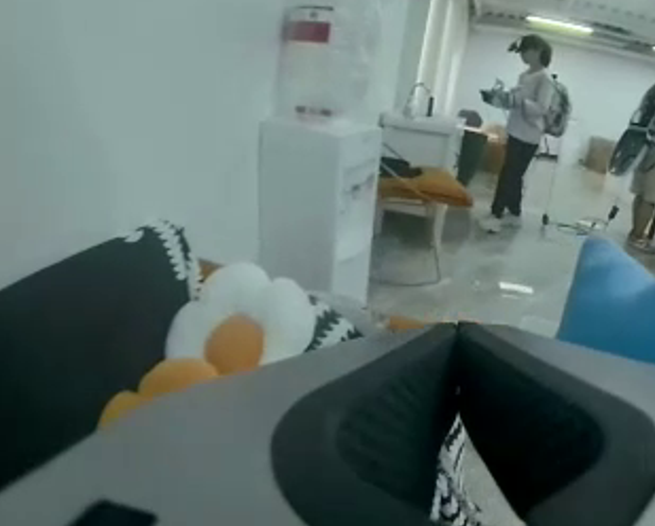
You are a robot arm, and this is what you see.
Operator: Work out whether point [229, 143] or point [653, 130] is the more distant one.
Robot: point [653, 130]
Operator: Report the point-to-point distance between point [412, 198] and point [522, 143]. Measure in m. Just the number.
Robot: 1.28
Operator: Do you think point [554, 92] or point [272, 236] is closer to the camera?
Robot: point [272, 236]
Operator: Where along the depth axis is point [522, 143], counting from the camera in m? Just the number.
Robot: 2.03
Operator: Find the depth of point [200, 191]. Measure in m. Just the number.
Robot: 0.87
